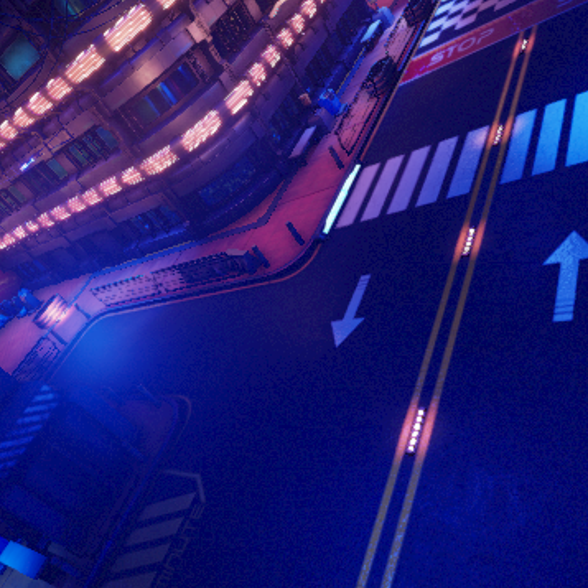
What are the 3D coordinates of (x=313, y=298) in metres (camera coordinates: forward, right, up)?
(17.53, 0.56, -0.22)

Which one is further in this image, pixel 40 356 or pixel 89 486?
pixel 40 356

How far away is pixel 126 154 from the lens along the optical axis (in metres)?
23.7

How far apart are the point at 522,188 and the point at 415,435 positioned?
330 inches

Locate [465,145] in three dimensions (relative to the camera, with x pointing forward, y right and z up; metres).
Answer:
(19.46, 5.75, 5.01)

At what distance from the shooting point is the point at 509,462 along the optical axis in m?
10.1

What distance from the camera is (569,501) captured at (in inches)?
359

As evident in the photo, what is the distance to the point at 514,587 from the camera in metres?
8.51

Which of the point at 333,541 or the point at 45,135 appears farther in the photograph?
the point at 45,135

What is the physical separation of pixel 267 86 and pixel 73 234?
46.4ft

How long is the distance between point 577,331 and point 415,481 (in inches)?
179

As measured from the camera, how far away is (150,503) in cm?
1432

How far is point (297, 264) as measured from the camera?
64.5 ft

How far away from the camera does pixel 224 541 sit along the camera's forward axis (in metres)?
12.0

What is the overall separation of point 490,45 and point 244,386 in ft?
60.8

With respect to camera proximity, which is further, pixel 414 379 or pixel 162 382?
pixel 162 382

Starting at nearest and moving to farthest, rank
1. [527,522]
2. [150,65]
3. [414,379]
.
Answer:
[527,522] < [414,379] < [150,65]

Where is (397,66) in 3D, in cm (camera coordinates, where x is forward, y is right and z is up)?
(2842, 502, 1133)

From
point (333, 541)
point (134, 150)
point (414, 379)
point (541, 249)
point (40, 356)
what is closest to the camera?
point (333, 541)

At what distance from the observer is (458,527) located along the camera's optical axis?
9.65 m

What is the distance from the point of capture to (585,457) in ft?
31.3

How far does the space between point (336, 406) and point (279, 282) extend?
279 inches

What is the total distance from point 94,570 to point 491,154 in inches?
683
